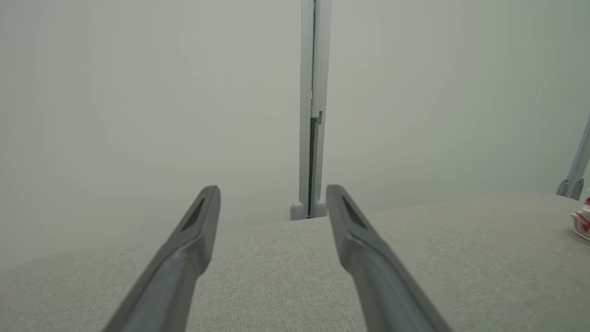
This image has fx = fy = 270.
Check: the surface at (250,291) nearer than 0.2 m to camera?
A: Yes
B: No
B
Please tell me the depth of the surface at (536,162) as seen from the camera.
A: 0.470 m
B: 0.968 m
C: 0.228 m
B
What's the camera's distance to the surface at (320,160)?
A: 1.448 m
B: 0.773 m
B
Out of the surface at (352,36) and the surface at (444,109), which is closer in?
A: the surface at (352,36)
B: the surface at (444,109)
A
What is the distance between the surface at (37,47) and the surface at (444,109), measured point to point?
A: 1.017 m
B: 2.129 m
A
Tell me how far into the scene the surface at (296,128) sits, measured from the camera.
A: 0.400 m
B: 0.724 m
B
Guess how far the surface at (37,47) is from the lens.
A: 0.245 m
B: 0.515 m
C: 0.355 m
B
